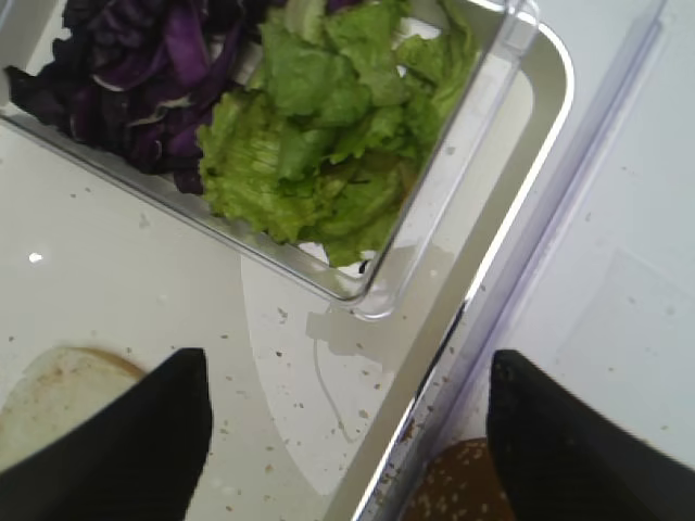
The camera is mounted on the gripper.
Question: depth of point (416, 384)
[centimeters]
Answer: Its depth is about 22.4 cm.

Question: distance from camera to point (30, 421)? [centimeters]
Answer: Roughly 25.2 cm.

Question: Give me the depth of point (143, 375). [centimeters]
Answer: Approximately 25.5 cm.

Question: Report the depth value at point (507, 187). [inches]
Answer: Looks like 9.0 in.

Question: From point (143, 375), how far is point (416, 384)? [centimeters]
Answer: About 13.0 cm, straight-line.

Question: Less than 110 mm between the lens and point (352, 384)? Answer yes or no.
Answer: No.

